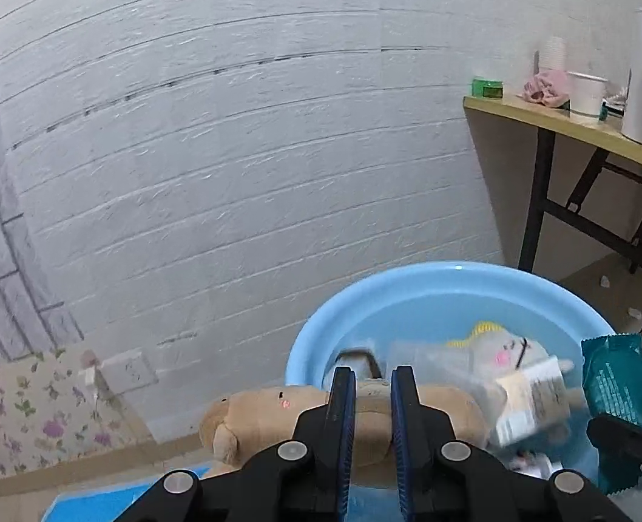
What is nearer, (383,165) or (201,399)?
(383,165)

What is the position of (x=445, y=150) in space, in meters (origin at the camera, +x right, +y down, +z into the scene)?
(0.258, -0.239, 0.737)

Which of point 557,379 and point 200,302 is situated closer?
point 557,379

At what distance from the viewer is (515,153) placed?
2.639 feet

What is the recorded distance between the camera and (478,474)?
60 millimetres

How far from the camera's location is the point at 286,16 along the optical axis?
1.694 feet

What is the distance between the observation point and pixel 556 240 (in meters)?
1.032

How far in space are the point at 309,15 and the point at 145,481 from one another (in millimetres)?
1111

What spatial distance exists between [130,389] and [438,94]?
2.983 ft

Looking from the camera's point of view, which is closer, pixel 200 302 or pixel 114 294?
pixel 114 294

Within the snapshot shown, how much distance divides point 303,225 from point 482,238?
0.482 meters

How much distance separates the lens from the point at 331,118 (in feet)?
2.068

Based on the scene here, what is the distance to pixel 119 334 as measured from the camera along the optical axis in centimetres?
66.4

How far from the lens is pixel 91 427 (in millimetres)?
729

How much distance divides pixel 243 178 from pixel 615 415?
614mm

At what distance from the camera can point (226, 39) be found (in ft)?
1.659

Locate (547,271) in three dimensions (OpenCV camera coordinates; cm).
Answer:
(75.6, 2.8, 108.4)
